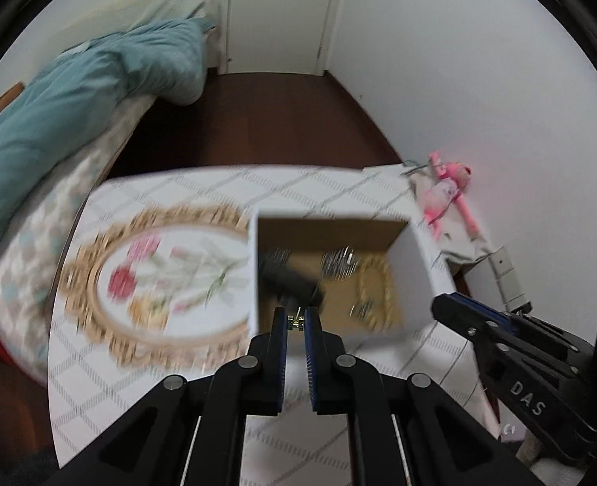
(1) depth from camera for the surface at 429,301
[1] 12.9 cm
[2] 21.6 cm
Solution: [2]
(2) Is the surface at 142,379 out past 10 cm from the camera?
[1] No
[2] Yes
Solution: [2]
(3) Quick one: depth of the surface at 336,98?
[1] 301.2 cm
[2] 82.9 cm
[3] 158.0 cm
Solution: [3]
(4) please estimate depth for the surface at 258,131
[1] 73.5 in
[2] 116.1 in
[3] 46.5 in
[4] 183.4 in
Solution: [3]
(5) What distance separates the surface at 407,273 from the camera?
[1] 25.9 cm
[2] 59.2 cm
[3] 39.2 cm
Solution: [1]
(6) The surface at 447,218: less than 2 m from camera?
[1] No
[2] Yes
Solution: [2]
